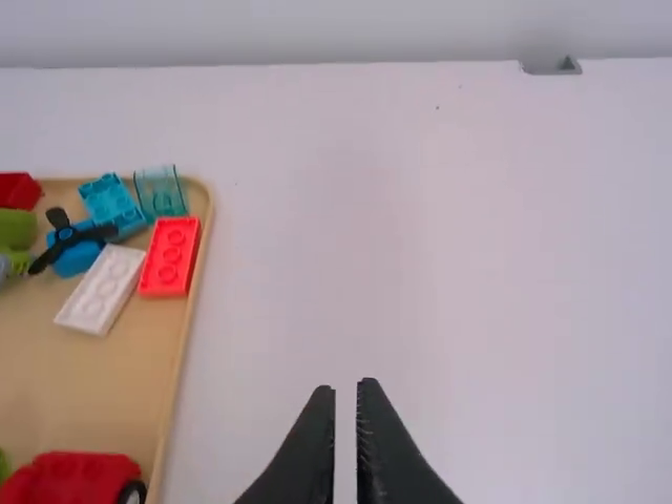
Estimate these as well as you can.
[INFO] sensor-to-white brick located at <102, 290> distance (millimetres): 275
[INFO] the red brick located at <169, 256> depth estimate (millimetres): 293
